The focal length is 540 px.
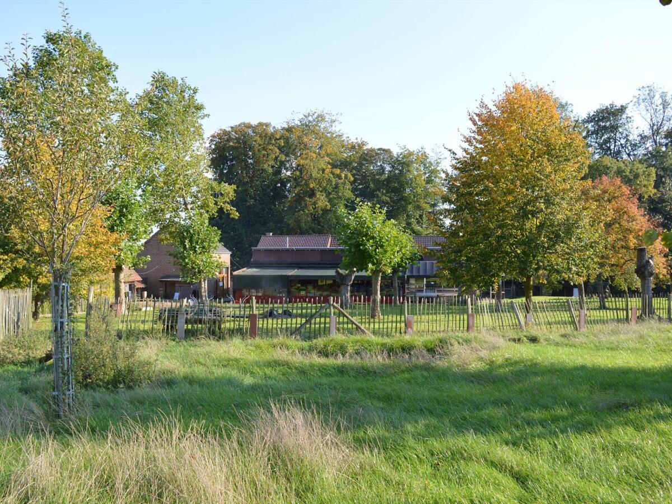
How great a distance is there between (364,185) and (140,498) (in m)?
51.8

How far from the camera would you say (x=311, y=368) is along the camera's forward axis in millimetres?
10729

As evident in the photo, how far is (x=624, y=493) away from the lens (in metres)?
4.39

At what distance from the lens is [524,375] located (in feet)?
31.2

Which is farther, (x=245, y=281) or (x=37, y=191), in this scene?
(x=245, y=281)

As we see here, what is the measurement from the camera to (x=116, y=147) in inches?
282

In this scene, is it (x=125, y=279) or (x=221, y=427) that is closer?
(x=221, y=427)

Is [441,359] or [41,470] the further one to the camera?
[441,359]

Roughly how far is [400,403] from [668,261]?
32.3m

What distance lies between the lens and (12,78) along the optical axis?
7069mm

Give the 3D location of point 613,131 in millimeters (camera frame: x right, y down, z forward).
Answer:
(27299, -11875, 53082)

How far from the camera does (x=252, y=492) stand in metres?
4.39

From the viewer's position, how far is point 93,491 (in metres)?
4.32

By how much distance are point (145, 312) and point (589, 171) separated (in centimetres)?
3434

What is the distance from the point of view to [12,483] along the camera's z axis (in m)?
4.20

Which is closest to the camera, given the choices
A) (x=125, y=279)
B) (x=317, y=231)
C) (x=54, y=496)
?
(x=54, y=496)

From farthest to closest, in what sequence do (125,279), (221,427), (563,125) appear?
(125,279) > (563,125) > (221,427)

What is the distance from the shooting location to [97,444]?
5.29 metres

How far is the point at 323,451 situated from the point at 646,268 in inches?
807

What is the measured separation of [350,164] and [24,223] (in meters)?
50.5

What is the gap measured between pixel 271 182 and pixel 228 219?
6305 millimetres

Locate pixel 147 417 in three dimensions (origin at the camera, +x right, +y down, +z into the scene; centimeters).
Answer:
(-236, 207, 666)

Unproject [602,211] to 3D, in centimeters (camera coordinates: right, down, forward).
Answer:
(1059, -159, 2145)
